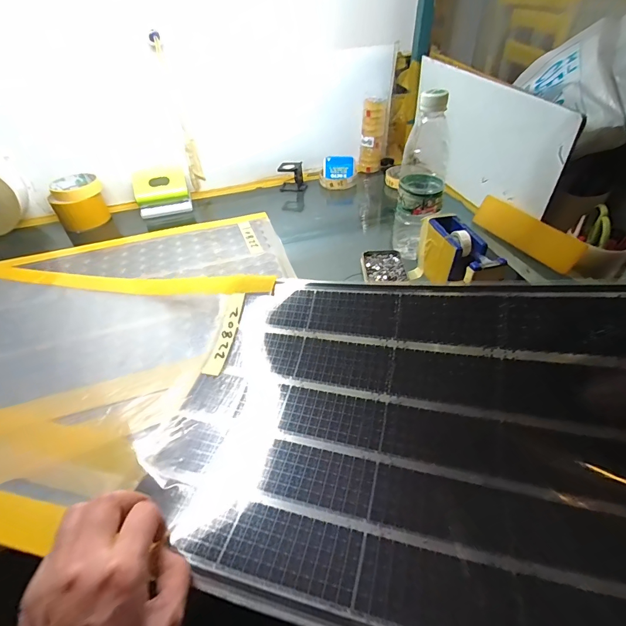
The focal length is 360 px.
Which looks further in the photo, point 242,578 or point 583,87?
point 583,87

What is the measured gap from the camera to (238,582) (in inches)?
10.08

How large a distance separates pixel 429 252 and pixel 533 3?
1.984ft

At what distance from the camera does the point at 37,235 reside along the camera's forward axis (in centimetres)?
77.9

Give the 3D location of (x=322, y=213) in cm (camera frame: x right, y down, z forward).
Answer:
(2.3, -23.8, 86.4)

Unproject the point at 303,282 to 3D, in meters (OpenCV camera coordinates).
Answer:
(-0.012, -0.038, 0.457)

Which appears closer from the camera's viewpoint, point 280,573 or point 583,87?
point 280,573

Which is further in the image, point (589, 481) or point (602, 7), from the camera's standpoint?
point (602, 7)

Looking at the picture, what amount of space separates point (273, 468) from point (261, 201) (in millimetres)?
653

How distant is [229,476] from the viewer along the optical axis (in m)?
0.321

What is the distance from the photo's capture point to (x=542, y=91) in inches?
22.75

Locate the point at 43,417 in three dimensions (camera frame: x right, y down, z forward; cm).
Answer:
(-27.8, 10.7, 37.2)

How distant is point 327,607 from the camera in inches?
9.42

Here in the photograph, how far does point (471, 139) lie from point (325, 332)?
50.9 centimetres

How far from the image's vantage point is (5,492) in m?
0.315

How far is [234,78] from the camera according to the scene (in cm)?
80.8

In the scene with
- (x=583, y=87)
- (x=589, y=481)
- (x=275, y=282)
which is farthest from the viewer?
(x=583, y=87)

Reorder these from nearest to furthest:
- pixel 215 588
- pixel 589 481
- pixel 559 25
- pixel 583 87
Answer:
pixel 215 588 < pixel 589 481 < pixel 583 87 < pixel 559 25

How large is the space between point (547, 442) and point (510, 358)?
0.252 ft

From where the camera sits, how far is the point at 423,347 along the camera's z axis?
37.5 cm

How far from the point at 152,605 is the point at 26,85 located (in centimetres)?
90.8

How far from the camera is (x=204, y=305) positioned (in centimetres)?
49.1

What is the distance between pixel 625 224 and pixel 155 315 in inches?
29.18
